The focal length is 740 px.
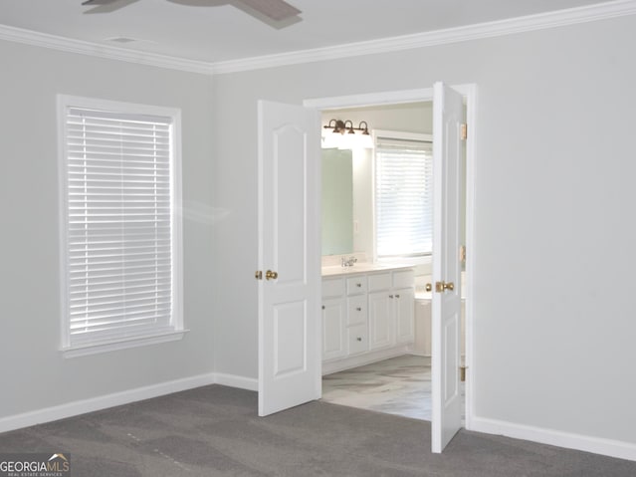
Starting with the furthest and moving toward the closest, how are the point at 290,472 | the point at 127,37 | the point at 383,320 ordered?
the point at 383,320 → the point at 127,37 → the point at 290,472

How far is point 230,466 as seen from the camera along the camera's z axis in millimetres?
4019

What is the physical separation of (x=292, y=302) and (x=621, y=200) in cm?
219

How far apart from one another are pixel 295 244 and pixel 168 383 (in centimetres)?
149

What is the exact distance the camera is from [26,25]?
4440 millimetres

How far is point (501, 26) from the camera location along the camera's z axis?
173 inches

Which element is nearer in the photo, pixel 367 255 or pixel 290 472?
pixel 290 472

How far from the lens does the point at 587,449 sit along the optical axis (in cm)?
420

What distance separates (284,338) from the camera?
5.05 m

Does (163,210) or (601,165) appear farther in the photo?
(163,210)

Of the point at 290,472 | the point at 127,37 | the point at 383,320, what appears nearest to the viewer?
the point at 290,472

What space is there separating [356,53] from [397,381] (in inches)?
102

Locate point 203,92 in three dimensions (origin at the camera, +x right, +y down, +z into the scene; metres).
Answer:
(-0.88, -1.13, 5.74)

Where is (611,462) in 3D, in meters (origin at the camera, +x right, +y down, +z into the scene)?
(1.59, 1.21, 4.03)

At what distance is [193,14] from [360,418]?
272 centimetres

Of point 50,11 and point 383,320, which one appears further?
point 383,320

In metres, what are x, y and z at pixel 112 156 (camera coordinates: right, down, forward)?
(-1.42, -0.57, 5.16)

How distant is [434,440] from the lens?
13.6 ft

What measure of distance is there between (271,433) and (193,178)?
6.88 feet

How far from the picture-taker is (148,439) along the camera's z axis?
4.47 meters

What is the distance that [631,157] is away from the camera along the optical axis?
4.03 meters

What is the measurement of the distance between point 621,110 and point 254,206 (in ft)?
8.78

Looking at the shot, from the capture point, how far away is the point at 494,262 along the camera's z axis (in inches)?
178
